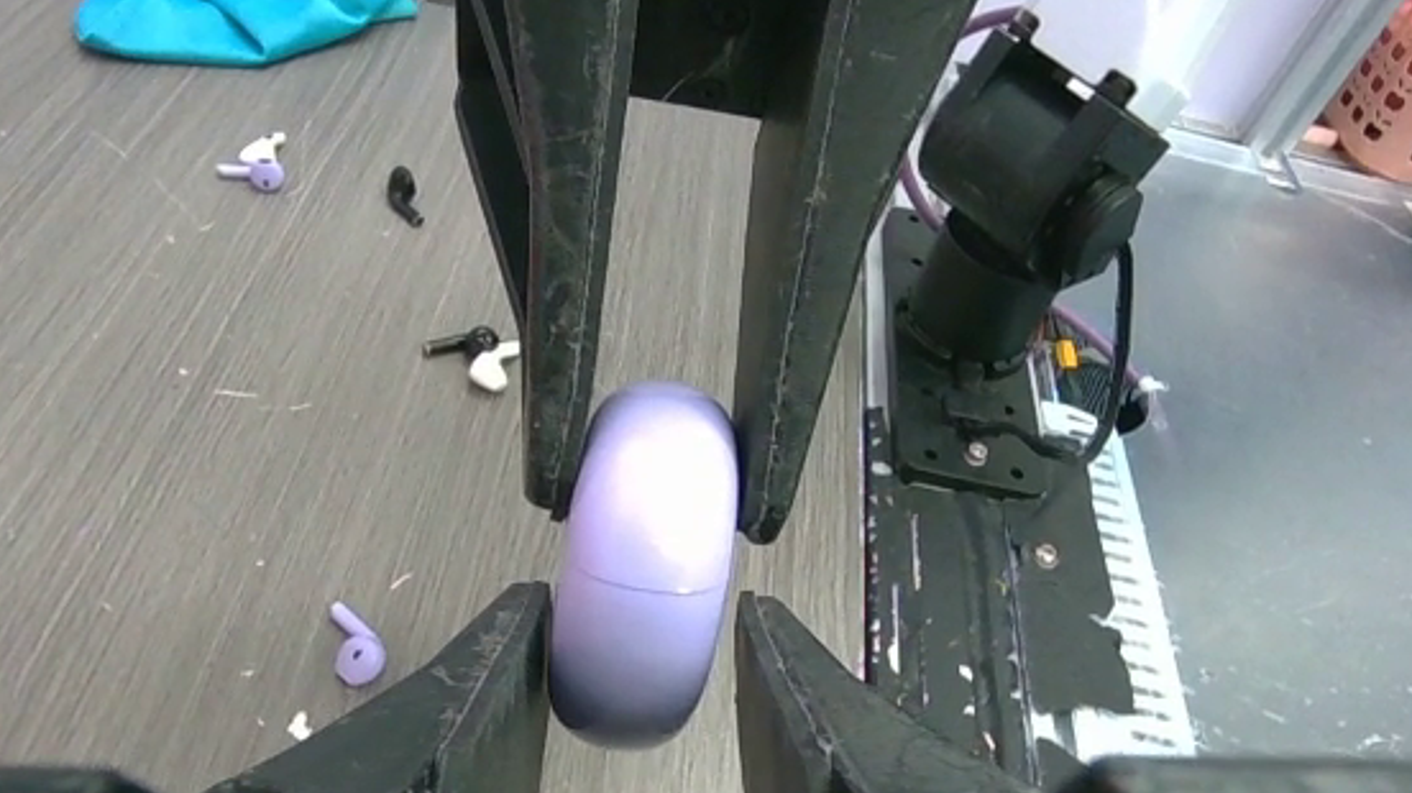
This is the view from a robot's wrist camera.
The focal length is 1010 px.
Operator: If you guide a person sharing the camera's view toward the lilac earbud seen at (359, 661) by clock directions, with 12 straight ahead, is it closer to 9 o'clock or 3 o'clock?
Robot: 9 o'clock
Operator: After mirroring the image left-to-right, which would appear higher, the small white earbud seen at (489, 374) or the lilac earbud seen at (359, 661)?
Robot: the small white earbud
